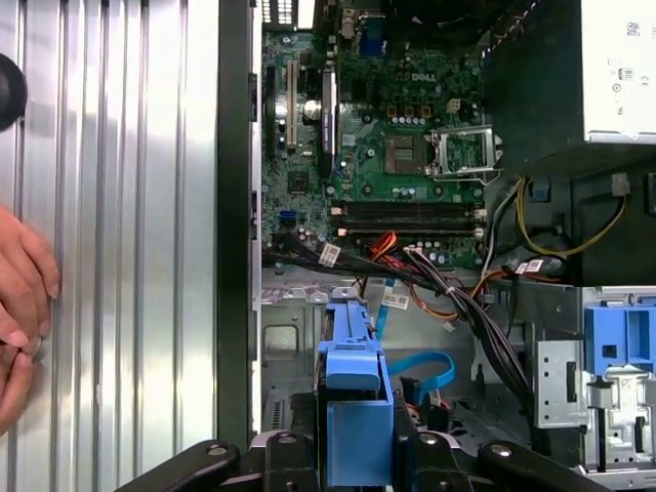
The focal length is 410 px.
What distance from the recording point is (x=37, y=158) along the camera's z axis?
40.7 cm

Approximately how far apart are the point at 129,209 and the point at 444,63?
0.362m

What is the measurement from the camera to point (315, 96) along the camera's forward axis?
411 millimetres

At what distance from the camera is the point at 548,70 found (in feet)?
1.099

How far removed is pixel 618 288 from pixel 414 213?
18.8 cm

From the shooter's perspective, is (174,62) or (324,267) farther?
(174,62)

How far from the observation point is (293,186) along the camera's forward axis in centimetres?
41.1

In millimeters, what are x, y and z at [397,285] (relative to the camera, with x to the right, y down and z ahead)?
(67, 33, 382)

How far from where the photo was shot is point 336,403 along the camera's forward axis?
126 mm

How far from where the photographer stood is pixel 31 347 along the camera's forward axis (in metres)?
0.381

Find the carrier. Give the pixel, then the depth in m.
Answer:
(354, 411), 0.125 m

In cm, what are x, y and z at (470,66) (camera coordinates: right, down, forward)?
(15.5, -19.7, 43.2)

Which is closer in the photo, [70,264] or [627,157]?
[627,157]

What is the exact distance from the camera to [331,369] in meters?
0.127

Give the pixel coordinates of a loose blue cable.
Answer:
[438,380]

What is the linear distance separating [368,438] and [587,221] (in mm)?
405

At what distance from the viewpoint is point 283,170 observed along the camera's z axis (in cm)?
41.1

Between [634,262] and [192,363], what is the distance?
0.428m

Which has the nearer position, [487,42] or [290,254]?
[290,254]
